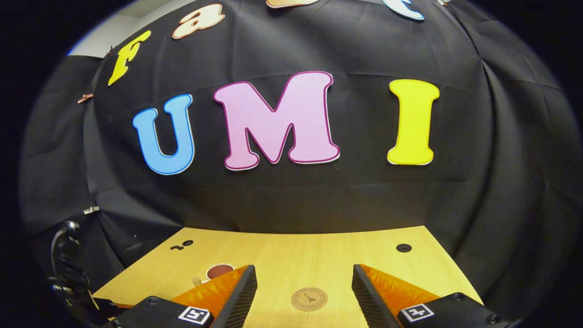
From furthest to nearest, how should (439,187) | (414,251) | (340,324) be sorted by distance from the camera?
(439,187) → (414,251) → (340,324)

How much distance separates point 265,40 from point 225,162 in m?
0.46

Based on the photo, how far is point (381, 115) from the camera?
1.621 feet

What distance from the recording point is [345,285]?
0.37 metres

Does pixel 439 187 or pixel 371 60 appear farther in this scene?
pixel 439 187

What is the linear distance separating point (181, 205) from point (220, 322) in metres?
0.79

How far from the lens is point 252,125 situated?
54.4 cm

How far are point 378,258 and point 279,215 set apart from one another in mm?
362

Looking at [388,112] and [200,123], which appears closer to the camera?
[388,112]

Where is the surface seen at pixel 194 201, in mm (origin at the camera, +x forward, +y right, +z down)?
(665, -379, 153)

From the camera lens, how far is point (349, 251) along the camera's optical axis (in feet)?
1.71

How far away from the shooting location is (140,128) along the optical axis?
0.57 metres

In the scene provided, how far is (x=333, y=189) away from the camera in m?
0.58

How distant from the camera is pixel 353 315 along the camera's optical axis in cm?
26.7

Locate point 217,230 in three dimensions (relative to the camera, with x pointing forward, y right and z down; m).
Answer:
(0.750, -0.328, 0.323)

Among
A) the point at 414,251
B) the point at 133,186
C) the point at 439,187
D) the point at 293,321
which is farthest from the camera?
the point at 133,186

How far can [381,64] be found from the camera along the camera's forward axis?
0.45m

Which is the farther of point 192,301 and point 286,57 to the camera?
point 286,57

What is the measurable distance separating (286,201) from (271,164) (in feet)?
0.48

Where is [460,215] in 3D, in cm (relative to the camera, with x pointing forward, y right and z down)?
(48.2, 62.8, 19.4)

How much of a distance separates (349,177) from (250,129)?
33.7 centimetres

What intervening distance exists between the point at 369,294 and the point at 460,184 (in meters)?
0.69

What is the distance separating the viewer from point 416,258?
15.88 inches
